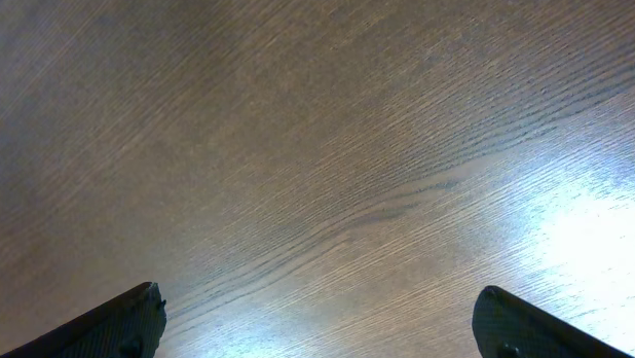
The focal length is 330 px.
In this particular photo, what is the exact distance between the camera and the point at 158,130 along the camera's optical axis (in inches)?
11.63

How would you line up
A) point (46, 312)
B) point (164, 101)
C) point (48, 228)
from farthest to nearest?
point (46, 312) → point (48, 228) → point (164, 101)

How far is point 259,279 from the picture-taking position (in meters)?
0.319

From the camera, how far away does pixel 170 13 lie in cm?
26.5

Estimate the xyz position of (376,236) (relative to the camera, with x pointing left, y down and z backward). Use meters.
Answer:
(-0.050, 0.049, -0.285)

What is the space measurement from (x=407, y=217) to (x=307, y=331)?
0.153 meters

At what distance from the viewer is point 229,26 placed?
259 mm

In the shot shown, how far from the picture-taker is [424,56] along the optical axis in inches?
9.45

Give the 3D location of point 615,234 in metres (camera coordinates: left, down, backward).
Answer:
(-0.226, 0.042, -0.249)

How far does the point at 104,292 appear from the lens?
0.361 metres

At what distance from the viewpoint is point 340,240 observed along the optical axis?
11.50 inches

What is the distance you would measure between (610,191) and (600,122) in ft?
0.173

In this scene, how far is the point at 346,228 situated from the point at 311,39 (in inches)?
6.12

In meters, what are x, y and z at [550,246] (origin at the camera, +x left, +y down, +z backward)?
(-0.184, 0.053, -0.260)

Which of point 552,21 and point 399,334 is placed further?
point 399,334

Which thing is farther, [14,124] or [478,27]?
[14,124]

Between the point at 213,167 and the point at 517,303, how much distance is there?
0.261m

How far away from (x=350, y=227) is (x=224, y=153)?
12.7 cm

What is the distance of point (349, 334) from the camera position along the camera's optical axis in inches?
12.49

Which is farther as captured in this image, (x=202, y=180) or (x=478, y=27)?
(x=202, y=180)

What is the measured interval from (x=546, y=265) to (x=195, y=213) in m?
0.304

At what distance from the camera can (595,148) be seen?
23.6 cm

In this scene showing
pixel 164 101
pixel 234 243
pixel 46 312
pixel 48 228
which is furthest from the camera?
pixel 46 312
